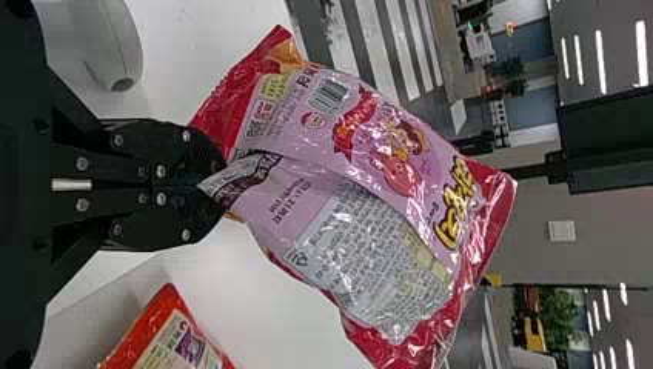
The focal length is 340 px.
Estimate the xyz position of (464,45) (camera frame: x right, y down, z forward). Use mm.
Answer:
(3178, -3314, 7976)

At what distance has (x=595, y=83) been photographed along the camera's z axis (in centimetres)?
723.4

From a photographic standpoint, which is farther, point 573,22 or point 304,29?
point 573,22

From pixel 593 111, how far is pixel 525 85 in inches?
491.59

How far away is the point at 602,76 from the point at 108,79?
8548 millimetres

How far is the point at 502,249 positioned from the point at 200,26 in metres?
2.145

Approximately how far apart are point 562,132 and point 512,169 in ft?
0.720

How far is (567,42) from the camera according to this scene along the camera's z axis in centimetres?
896.9

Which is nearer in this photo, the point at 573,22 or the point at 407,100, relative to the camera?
the point at 407,100

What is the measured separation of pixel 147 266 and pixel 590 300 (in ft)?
40.475

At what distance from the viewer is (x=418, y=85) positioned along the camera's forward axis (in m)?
4.241

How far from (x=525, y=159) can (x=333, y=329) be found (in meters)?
2.139

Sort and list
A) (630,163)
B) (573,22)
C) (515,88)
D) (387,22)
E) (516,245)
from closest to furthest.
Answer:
(630,163)
(516,245)
(387,22)
(573,22)
(515,88)

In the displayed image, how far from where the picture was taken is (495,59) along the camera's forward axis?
38.245 feet

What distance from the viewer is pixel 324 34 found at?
2250 millimetres

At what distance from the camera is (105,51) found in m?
0.226

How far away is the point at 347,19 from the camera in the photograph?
262.9cm

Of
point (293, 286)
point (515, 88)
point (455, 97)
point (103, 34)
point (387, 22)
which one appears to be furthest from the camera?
point (515, 88)

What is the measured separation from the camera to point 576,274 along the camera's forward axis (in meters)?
1.908

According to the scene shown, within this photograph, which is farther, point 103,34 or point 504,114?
point 504,114

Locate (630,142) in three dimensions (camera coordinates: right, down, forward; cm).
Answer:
(97.1, -13.3, 107.7)

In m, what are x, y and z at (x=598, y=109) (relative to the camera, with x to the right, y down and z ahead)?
(0.915, -0.252, 1.138)

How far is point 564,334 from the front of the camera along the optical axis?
9464 mm
